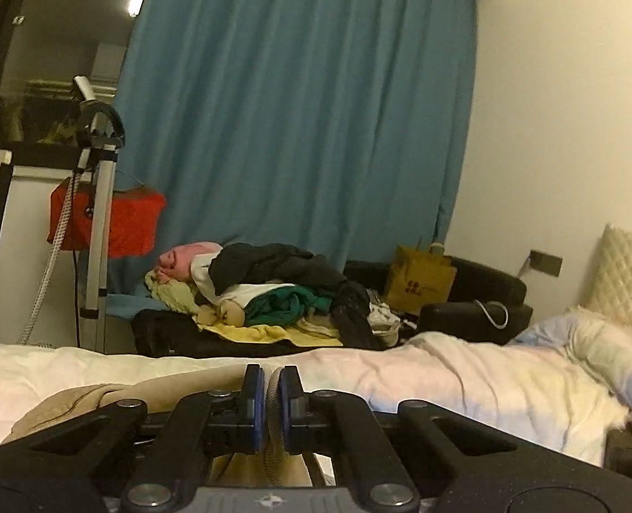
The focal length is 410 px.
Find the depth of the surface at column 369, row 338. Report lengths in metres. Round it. 1.32 metres.
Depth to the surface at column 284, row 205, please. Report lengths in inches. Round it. 69 inches.
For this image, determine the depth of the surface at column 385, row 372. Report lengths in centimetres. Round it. 70 centimetres.
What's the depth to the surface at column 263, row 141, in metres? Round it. 1.67 metres.
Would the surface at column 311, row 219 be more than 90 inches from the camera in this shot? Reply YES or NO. NO.
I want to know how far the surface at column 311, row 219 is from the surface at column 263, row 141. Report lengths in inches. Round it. 15 inches.
